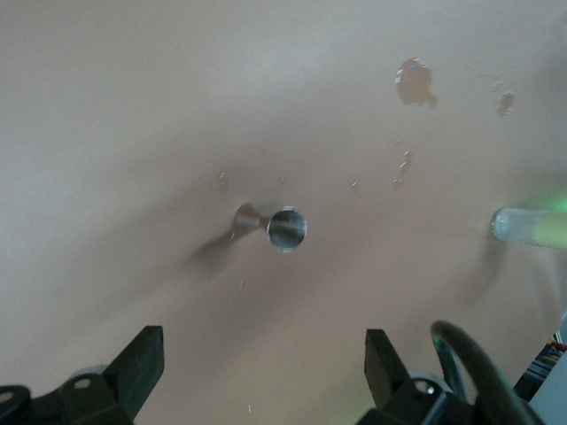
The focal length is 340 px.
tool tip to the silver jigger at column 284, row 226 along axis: 23 cm
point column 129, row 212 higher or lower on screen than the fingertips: higher
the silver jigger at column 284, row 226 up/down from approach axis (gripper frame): 3 cm up
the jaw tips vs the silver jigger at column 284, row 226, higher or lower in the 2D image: lower
